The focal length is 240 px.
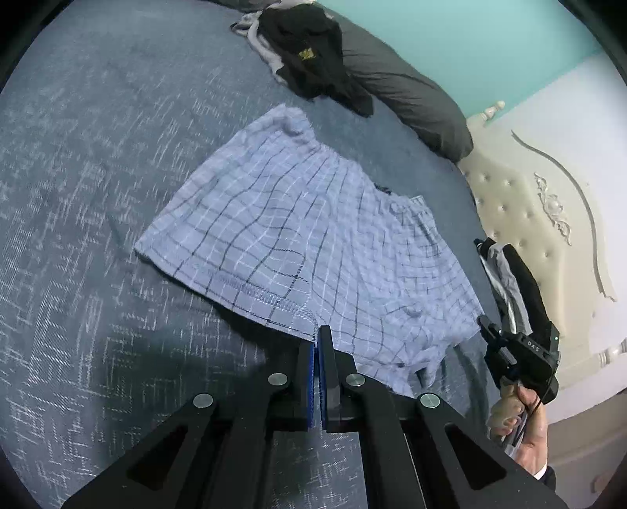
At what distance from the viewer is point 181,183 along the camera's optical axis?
143 mm

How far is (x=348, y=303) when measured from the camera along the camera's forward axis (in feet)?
0.589

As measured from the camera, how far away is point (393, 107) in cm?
76.9

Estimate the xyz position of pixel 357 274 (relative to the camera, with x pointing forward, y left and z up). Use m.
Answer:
(0.206, -0.037, -0.006)

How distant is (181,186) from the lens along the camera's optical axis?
0.464 ft

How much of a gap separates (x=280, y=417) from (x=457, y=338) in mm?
283

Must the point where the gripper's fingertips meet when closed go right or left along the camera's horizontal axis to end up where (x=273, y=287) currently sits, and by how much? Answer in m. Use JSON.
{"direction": "left", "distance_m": 0.024}

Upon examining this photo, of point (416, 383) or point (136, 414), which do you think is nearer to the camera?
point (136, 414)

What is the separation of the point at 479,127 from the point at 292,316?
1553 millimetres

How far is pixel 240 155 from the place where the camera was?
6.89 inches

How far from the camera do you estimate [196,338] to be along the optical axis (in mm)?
117

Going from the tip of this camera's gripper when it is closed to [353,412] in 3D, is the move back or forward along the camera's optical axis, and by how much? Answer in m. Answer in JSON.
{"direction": "back", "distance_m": 0.065}

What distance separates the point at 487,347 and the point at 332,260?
30.0cm

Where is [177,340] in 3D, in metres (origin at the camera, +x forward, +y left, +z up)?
(0.110, 0.073, -0.040)

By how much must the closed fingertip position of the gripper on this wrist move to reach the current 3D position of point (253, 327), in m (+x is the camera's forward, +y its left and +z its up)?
(0.013, 0.038, -0.003)

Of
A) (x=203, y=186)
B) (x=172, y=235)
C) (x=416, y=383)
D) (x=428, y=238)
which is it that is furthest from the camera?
(x=428, y=238)

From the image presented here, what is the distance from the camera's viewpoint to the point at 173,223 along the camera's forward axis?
129mm

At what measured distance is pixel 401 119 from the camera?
820 millimetres

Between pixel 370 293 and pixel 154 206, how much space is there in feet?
0.602

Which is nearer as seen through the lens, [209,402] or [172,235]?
[209,402]

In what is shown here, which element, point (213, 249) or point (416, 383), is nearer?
point (213, 249)

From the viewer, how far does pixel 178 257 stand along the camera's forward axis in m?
0.125

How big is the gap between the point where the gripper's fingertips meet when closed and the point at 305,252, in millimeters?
58

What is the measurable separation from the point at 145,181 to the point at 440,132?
1.120m

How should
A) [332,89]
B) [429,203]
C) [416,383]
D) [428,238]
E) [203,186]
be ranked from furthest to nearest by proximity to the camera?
[429,203] → [332,89] → [428,238] → [416,383] → [203,186]

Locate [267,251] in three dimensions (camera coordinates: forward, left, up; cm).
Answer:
(15.3, 3.0, 1.0)

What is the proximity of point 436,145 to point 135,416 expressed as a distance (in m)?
1.229
